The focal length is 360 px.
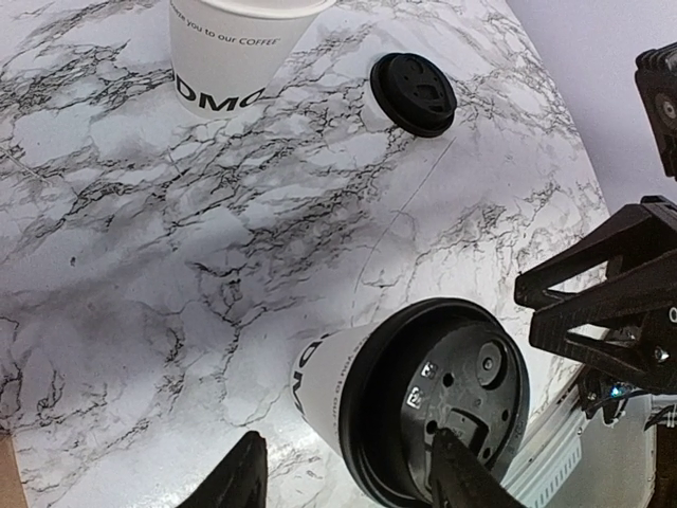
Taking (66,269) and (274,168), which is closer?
(66,269)

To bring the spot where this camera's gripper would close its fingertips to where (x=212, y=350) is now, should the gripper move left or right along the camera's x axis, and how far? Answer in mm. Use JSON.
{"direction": "left", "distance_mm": 77}

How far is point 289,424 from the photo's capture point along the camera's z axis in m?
0.203

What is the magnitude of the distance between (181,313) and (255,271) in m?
0.052

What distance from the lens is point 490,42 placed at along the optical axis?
1.309 feet

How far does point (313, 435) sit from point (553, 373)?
275 millimetres

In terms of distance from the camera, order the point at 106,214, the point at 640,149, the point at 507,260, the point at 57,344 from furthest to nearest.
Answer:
the point at 640,149 > the point at 507,260 > the point at 106,214 > the point at 57,344

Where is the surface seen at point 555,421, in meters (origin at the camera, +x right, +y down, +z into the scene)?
(0.237, 0.180, 0.326)

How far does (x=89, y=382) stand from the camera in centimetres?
15.6

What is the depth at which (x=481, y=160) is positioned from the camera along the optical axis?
0.329 m

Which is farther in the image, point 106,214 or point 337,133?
point 337,133

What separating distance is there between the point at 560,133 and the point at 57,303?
0.589 meters

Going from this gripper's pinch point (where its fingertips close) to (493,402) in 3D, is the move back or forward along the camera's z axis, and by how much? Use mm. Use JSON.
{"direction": "forward", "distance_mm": 28}

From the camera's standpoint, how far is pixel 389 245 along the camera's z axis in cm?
25.9

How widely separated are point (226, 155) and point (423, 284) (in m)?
0.169

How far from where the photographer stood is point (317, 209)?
0.783 feet

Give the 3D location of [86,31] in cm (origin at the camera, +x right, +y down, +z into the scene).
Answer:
(-19.1, -16.9, 17.8)

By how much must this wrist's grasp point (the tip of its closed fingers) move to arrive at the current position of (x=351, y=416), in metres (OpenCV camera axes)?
(0.001, -0.003, 0.014)

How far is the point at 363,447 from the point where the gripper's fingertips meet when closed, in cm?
1.4

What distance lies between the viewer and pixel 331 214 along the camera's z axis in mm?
242

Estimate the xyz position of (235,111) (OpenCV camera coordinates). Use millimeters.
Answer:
(-71, -96, 209)

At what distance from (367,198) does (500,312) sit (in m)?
0.162

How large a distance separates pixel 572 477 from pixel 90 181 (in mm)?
571

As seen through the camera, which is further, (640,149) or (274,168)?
(640,149)

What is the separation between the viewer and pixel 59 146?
166 millimetres

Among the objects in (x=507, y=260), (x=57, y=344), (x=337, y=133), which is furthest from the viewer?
(x=507, y=260)

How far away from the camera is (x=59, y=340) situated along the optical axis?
15.2cm
